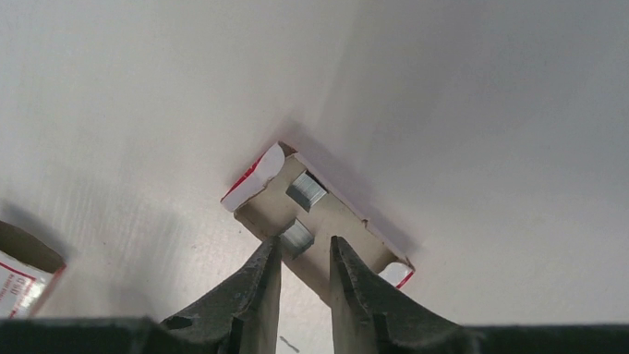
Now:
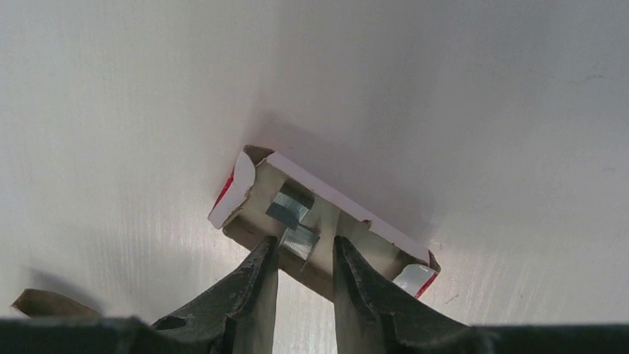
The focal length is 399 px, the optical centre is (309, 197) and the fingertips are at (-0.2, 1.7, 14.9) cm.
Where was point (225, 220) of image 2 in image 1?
[239, 205]
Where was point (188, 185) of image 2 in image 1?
[197, 155]
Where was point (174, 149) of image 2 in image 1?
[193, 120]
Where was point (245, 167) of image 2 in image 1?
[273, 159]
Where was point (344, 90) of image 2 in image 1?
[359, 109]
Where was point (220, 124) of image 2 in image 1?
[244, 109]
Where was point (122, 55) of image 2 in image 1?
[170, 25]
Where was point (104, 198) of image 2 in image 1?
[108, 147]
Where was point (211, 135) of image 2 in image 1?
[232, 116]
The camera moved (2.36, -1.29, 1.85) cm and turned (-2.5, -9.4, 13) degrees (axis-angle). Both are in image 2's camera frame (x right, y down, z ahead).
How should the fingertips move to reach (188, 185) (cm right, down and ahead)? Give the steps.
In image 1: (197, 155)
Lens distortion: small
Without the rotation = (197, 155) rotated by (2.5, 9.4, -13) degrees = (256, 157)
Disparity in x = 256 - 188 = 68 px
Pixels from centre = 256 - 309 = -53 px
Depth = (focal length * move right - pixels from centre * move ahead) / disparity = (399 * 2.36 - (-53) * 1.85) / 68 = (941.64 - (-98.05)) / 68 = 1039.69 / 68 = 15.3 cm
Right of the camera = (x - centre x) * depth / focal length = (188 - 309) * 15.3 / 399 = -4.6 cm
Down from the camera = (y - centre y) * depth / focal length = (185 - 197) * 15.3 / 399 = -0.5 cm
From the fingertips = (right, down, depth) - fingertips = (-4.6, -0.5, 15.3) - (-0.2, 1.7, 14.9) = (-4.4, -2.2, 0.4) cm
Between the fingers? no
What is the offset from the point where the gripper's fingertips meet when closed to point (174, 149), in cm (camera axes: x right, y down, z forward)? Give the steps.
In image 1: (193, 120)
Lens distortion: small
Without the rotation = (193, 120) rotated by (2.5, 9.4, -13) degrees = (245, 125)
Disparity in x = 245 - 174 = 71 px
Pixels from centre = 245 - 309 = -64 px
Depth = (focal length * move right - pixels from centre * move ahead) / disparity = (399 * 2.36 - (-64) * 1.85) / 71 = (941.64 - (-118.4)) / 71 = 1060.04 / 71 = 14.9 cm
Right of the camera = (x - centre x) * depth / focal length = (174 - 309) * 14.9 / 399 = -5.0 cm
Down from the camera = (y - centre y) * depth / focal length = (149 - 197) * 14.9 / 399 = -1.8 cm
From the fingertips = (right, down, depth) - fingertips = (-5.0, -1.8, 14.9) - (-0.2, 1.7, 14.9) = (-4.8, -3.5, 0.0) cm
Between the fingers? no
